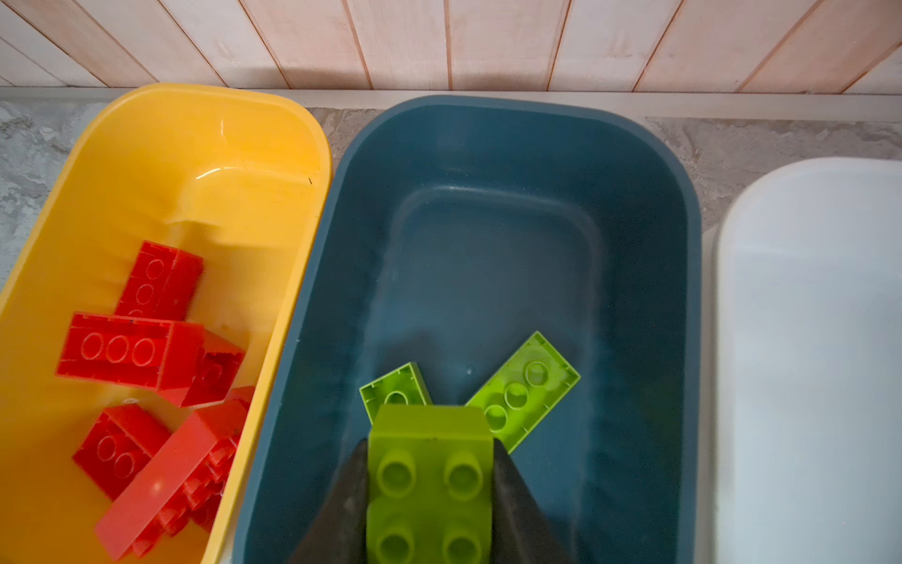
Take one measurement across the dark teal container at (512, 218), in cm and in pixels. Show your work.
Real size ≈ 16.7 cm
Edge pixels: (291, 328), (698, 339)
Apparent size = √((698 − 291)² + (339 − 328)²) = 407 px
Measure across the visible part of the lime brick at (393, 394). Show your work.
Real size ≈ 3.4 cm
Edge pixels: (364, 406), (423, 382)
Apparent size = √((423 − 364)² + (406 − 382)²) = 64 px
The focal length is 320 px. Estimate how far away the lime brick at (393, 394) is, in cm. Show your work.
Depth = focal length × real size ÷ apparent size = 320 × 3.4 ÷ 64 = 17.0 cm
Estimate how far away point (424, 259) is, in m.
0.208
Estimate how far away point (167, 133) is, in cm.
20.6
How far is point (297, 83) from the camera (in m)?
0.296
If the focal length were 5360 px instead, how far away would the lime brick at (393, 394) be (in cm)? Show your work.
Depth = focal length × real size ÷ apparent size = 5360 × 3.4 ÷ 64 = 284.8 cm
